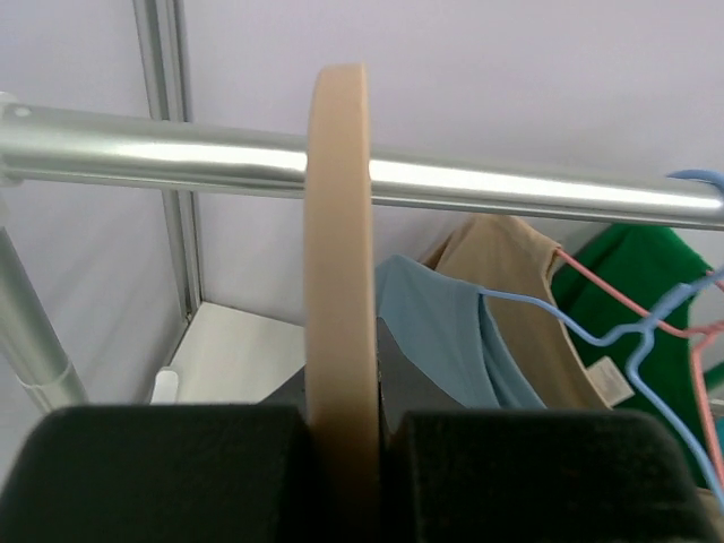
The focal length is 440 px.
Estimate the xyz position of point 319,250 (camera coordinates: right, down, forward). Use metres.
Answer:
(-0.007, -0.003, 0.063)

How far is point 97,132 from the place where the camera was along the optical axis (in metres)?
0.117

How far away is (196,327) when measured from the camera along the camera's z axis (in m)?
0.664

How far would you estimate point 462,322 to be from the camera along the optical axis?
0.324 metres

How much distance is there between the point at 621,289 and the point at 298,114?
1.220 feet

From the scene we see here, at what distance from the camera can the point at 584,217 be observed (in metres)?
0.166

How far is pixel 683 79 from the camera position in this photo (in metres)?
0.381

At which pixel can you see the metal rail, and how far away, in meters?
(509,192), 0.150 meters

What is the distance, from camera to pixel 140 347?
0.558 metres

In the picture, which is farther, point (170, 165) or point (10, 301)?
point (10, 301)

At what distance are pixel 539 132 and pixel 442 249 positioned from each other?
16.5cm

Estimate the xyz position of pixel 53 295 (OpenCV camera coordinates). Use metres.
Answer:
(-0.249, 0.017, 0.348)

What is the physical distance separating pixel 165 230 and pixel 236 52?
24.2 centimetres

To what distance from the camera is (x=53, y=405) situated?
217 millimetres

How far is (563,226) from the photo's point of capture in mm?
508

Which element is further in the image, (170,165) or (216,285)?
(216,285)

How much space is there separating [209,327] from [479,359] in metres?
0.474

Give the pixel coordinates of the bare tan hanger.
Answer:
[339,284]

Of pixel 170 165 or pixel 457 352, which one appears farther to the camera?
pixel 457 352
